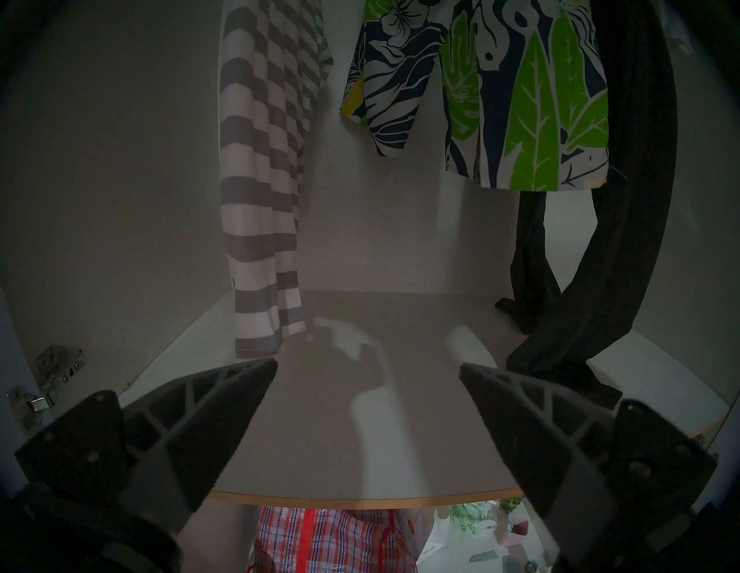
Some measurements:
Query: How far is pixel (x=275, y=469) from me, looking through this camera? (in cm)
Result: 25.5
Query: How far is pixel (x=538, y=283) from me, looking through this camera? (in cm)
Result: 54.7
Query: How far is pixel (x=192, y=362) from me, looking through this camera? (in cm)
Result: 41.0
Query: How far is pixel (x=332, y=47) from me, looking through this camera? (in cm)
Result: 53.1
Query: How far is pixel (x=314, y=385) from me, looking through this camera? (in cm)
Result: 37.9
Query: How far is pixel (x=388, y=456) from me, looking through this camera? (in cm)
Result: 27.8
